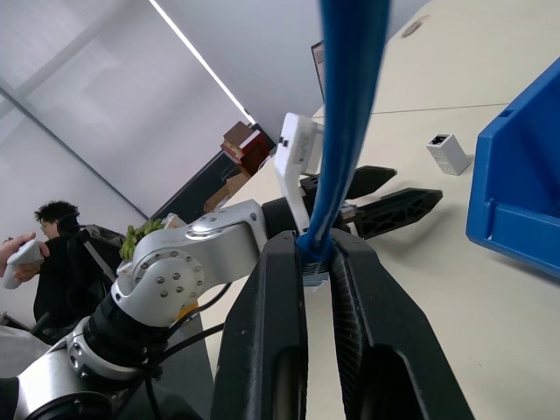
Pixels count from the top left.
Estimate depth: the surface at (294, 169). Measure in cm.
22.8 cm
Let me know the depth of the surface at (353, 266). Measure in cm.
7.3 cm
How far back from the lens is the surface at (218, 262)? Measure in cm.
25.4 cm
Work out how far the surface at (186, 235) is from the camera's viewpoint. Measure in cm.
25.6 cm
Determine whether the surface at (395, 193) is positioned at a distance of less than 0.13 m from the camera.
no
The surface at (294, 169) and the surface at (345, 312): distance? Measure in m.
0.166 m
